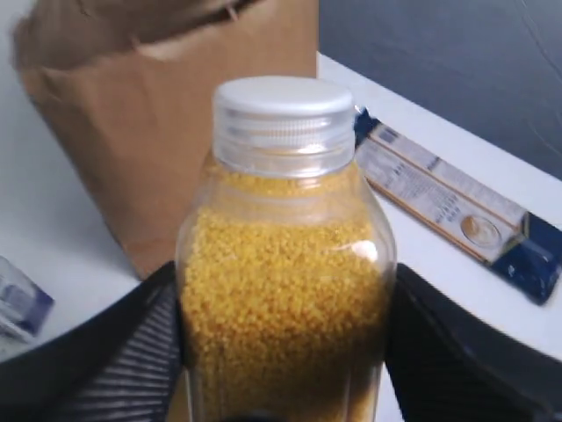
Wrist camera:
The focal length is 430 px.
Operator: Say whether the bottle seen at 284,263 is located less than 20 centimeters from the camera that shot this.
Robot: yep
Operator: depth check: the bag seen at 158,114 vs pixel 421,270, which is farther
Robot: I'd go with pixel 421,270.
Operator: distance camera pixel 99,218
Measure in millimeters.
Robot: The camera is 526 millimeters from pixel 99,218.
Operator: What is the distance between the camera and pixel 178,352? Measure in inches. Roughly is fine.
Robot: 4 inches or so.
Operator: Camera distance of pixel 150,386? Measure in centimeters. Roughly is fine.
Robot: Maybe 9 centimeters.
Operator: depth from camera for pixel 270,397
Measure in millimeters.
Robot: Depth: 100 millimeters.
